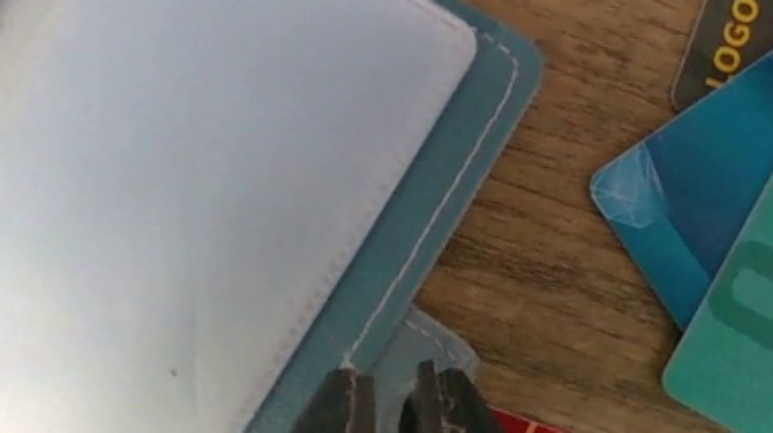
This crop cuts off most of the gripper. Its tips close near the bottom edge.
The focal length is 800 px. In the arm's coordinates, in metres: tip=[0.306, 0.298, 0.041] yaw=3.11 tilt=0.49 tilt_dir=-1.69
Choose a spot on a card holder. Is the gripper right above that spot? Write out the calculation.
Card holder: at (495, 84)
Spot straight below the gripper: (385, 369)
Error right in the image ~ 0.015 m
Error up in the image ~ 0.041 m
Image right, in the arm's axes = (cos(yaw), sin(yaw)) = (cos(3.11), sin(3.11)) = (-1.000, 0.032)
Image up, in the arm's axes = (-sin(yaw), cos(yaw)) = (-0.032, -1.000)
Move = error right * image right + error up * image up = 0.015 * (-1.000, 0.032) + 0.041 * (-0.032, -1.000) = (-0.016, -0.041) m
New position = tip + move = (0.306, 0.298) + (-0.016, -0.041) = (0.290, 0.257) m
Length of the move = sqrt((-0.016)**2 + (-0.041)**2) = 0.044 m
Lined up (within 0.02 m)? 0.044 >= 0.02, so no
